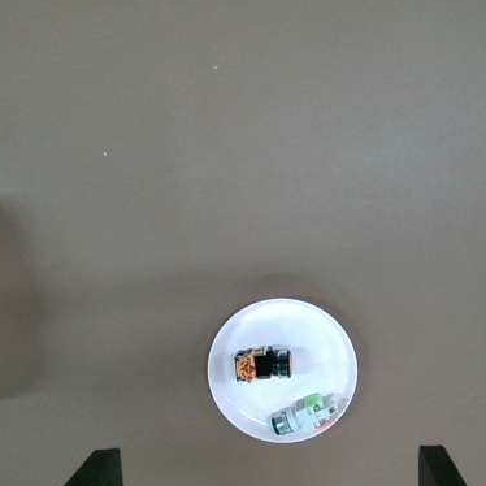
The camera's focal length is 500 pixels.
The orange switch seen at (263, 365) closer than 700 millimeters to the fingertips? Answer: yes
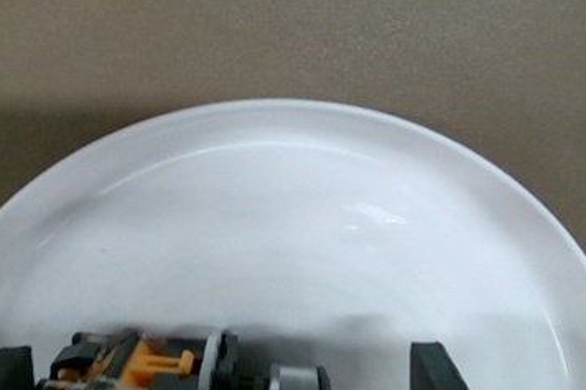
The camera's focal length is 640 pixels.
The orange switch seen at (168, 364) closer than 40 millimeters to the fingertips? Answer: yes
